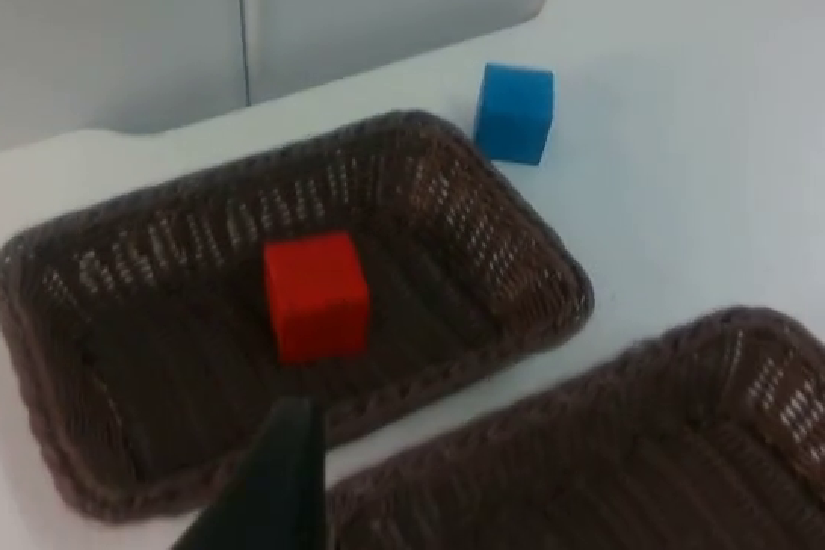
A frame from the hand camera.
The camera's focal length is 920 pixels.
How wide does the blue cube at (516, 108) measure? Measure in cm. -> roughly 5.0 cm
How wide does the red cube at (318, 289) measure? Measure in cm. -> roughly 5.3 cm
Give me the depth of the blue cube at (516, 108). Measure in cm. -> roughly 63.2 cm
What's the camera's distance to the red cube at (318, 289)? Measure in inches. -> roughly 19.4 in
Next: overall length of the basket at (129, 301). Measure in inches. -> roughly 11.5 in
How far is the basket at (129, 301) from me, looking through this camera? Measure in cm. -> roughly 54.8 cm
